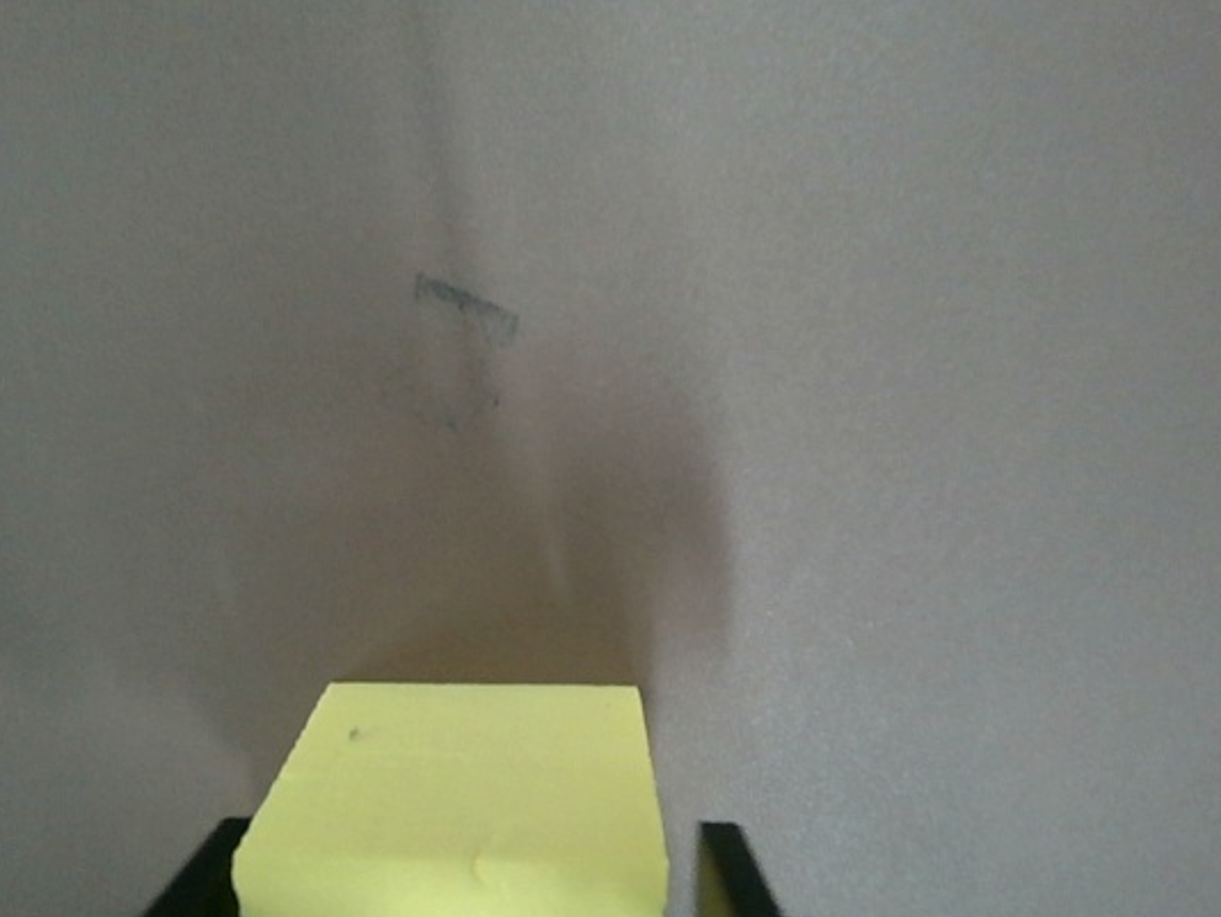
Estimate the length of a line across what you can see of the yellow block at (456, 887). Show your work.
Real size ~ 5.6 cm
Endpoints: (236, 887), (664, 887)
Apparent size = 664 - 236 = 428 px
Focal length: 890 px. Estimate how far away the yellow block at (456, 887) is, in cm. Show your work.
Depth = focal length * real size / apparent size = 890 * 5.6 / 428 = 11.6 cm
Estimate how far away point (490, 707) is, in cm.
16.3
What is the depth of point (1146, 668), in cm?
17.3
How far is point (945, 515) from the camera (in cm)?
16.6
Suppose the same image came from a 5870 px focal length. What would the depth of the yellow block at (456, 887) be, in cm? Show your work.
Depth = focal length * real size / apparent size = 5870 * 5.6 / 428 = 76.8 cm
